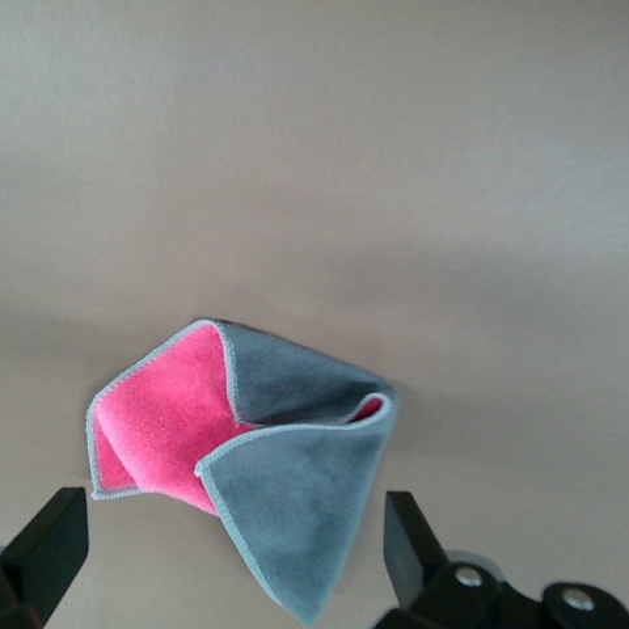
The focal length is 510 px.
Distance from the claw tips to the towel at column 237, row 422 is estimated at one hundred forty-seven millimetres.
